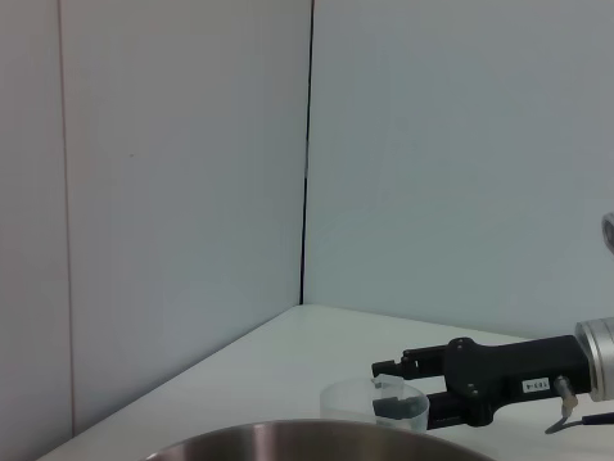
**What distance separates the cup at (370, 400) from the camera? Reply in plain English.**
The cup at (370, 400) lies at roughly 532 millimetres from the camera.

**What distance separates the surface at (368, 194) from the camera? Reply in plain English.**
The surface at (368, 194) lies at roughly 930 millimetres from the camera.

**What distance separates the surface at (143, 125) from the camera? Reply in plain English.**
The surface at (143, 125) lies at roughly 653 millimetres from the camera.

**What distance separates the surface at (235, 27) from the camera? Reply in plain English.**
The surface at (235, 27) lies at roughly 767 millimetres from the camera.

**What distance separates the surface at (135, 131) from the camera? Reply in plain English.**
The surface at (135, 131) lies at roughly 643 millimetres from the camera.

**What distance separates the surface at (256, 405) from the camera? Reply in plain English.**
The surface at (256, 405) lies at roughly 672 millimetres from the camera.

